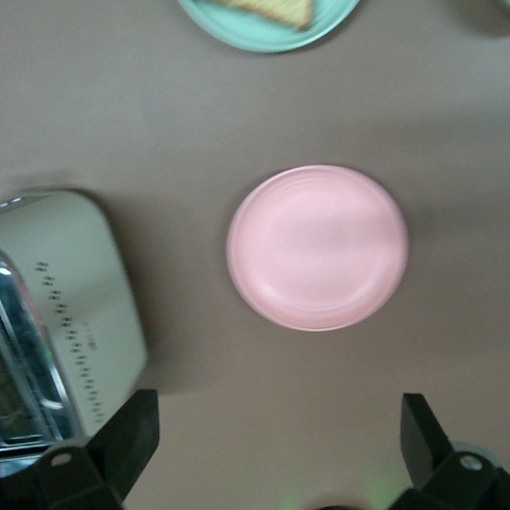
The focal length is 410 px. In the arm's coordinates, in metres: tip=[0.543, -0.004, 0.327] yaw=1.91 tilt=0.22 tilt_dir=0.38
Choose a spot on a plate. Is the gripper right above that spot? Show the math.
Plate: at (317, 249)
Spot straight below the gripper: (294, 226)
Offset right in the picture: about 0.025 m
Offset up in the picture: about -0.028 m
Picture right, in the arm's axes = (cos(yaw), sin(yaw)) = (cos(1.91), sin(1.91)) = (-0.333, 0.943)
Picture up, in the arm's axes = (-sin(yaw), cos(yaw)) = (-0.943, -0.333)
Move = offset right * picture right + offset up * picture up = 0.025 * (-0.333, 0.943) + (-0.028) * (-0.943, -0.333) = (0.018, 0.033) m
Target = tip + move = (0.543, -0.004) + (0.018, 0.033) = (0.561, 0.029) m
Distance to move = sqrt(0.018^2 + 0.033^2) = 0.038 m
Lined up (within 0.02 m)? 0.038 >= 0.02, so no
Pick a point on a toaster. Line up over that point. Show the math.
Toaster: at (54, 345)
Spot straight below the gripper: (294, 226)
Offset right in the picture: about -0.198 m
Offset up in the picture: about -0.057 m
Picture right, in the arm's axes = (cos(yaw), sin(yaw)) = (cos(1.91), sin(1.91)) = (-0.333, 0.943)
Picture up, in the arm's axes = (-sin(yaw), cos(yaw)) = (-0.943, -0.333)
Move = offset right * picture right + offset up * picture up = -0.198 * (-0.333, 0.943) + (-0.057) * (-0.943, -0.333) = (0.120, -0.168) m
Target = tip + move = (0.543, -0.004) + (0.120, -0.168) = (0.663, -0.172) m
Distance to move = sqrt(0.120^2 + (-0.168)^2) = 0.206 m
Lined up before moving (within 0.02 m)? 0.206 >= 0.02, so no
